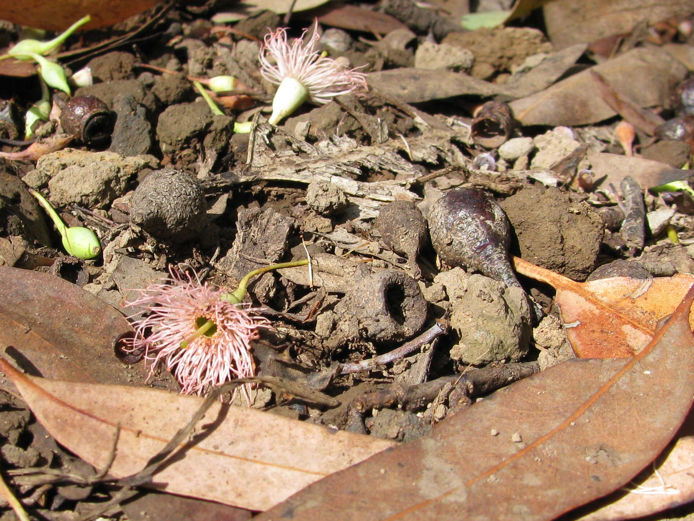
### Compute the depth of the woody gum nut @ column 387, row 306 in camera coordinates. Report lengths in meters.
0.134 meters or so.

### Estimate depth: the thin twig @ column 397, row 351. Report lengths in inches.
It's roughly 5.3 inches from the lens.

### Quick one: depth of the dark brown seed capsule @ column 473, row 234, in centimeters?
14.1 centimeters from the camera.

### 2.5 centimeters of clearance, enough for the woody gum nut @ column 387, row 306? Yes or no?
Yes

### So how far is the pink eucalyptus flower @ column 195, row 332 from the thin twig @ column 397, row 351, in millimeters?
Roughly 31 millimeters.

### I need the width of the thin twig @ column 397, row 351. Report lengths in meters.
About 0.002 meters, judging by the image.

